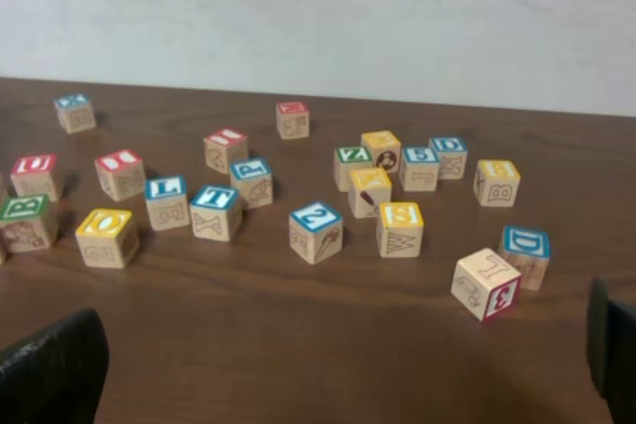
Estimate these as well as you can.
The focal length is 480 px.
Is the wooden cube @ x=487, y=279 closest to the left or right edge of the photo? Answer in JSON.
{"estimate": "right"}
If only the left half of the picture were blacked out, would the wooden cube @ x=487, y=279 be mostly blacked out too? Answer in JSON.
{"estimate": "no"}
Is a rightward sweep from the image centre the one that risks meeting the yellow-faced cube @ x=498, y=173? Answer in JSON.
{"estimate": "yes"}
